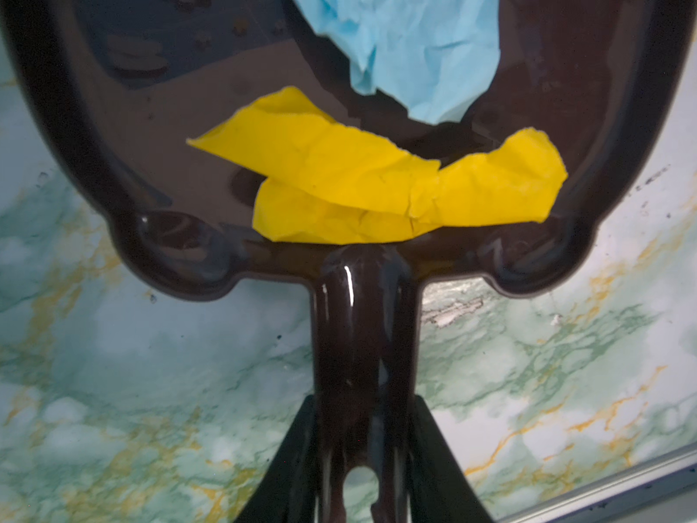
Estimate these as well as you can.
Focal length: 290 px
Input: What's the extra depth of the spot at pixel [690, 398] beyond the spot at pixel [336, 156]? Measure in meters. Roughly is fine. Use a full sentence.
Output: How much farther the spot at pixel [690, 398] is than the spot at pixel [336, 156] from the camera: 0.06 metres.
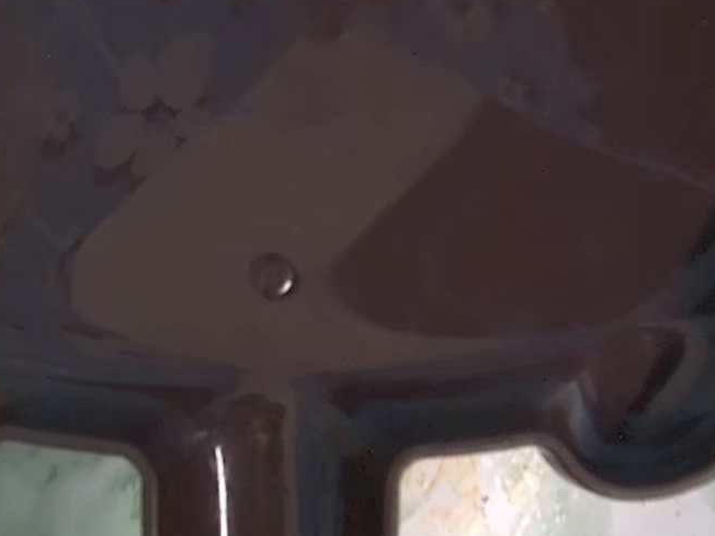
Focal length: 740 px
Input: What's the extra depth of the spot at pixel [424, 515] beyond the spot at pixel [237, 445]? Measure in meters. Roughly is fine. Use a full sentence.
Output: How much farther the spot at pixel [424, 515] is than the spot at pixel [237, 445] from the camera: 0.09 metres.
